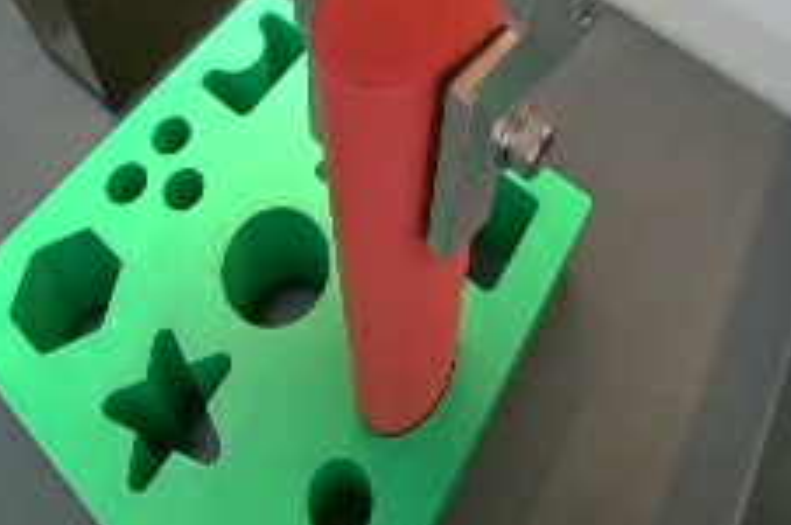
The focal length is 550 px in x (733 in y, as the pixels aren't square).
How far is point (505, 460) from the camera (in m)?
0.270
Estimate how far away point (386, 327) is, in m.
0.169
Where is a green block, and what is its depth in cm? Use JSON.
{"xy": [225, 456], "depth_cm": 22.4}
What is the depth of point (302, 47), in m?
0.338
